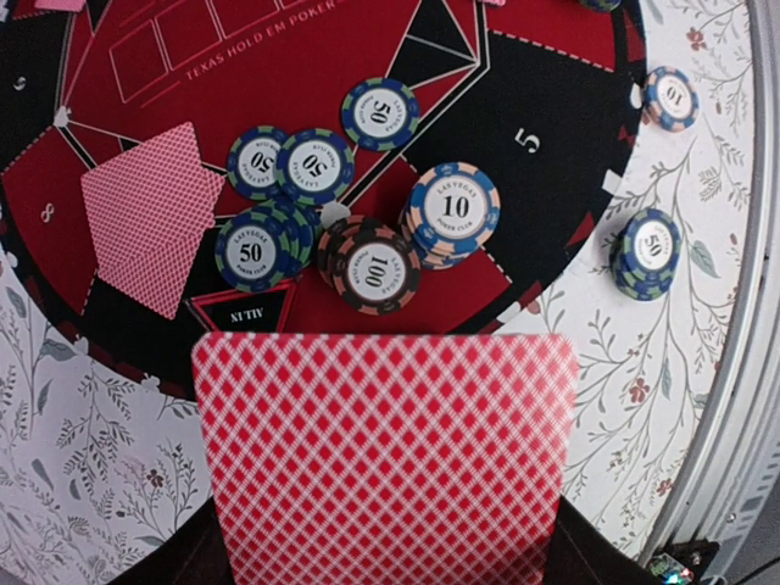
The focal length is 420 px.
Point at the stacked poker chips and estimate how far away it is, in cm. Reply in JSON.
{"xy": [453, 210], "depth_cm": 17.8}
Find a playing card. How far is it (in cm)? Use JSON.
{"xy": [384, 457], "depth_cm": 6.4}
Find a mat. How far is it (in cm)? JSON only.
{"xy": [536, 85], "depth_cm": 19.7}
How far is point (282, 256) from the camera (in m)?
0.196
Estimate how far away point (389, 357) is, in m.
0.063
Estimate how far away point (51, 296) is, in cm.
21.9
